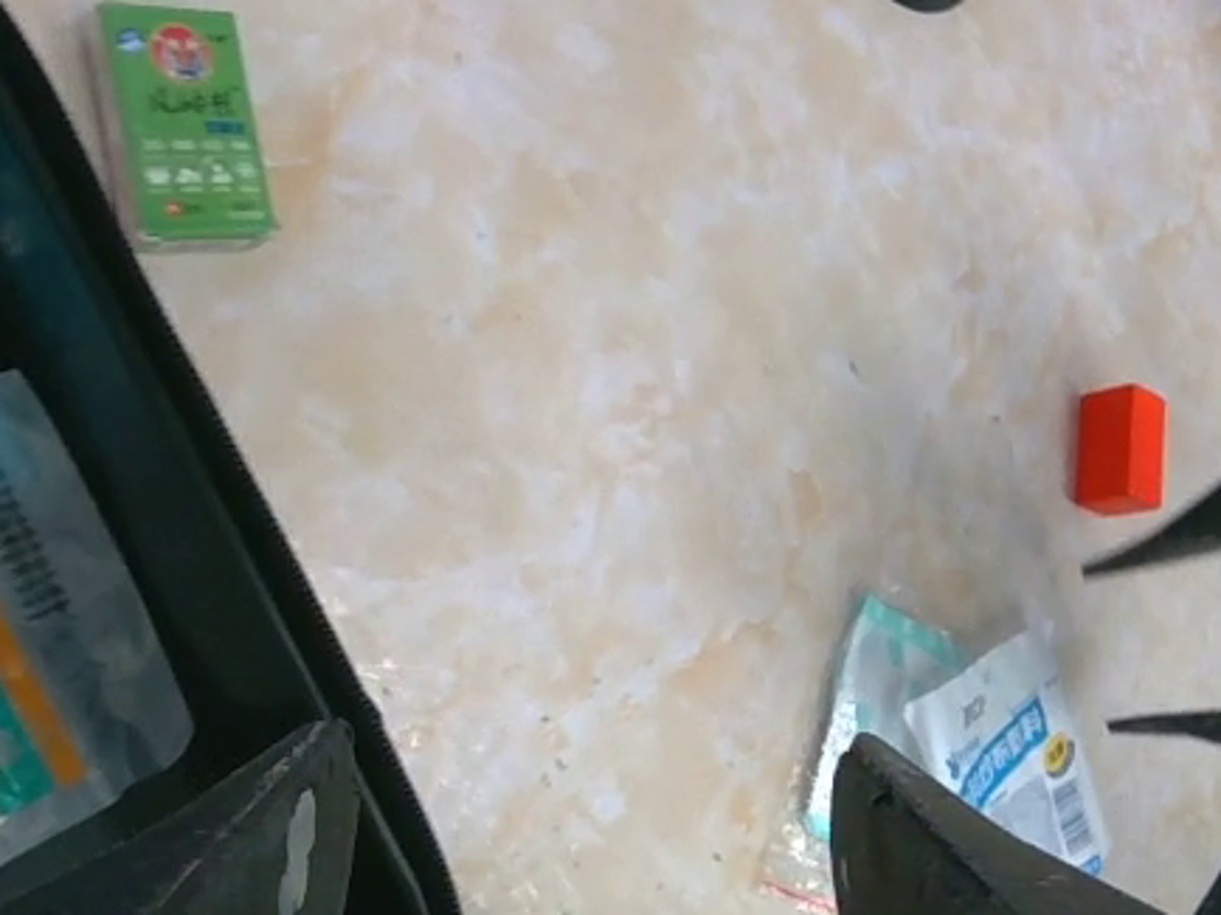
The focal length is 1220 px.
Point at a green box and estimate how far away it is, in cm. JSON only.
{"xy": [187, 156], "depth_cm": 30.2}
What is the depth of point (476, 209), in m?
0.37
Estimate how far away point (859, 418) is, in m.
0.45
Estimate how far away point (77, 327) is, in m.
0.24
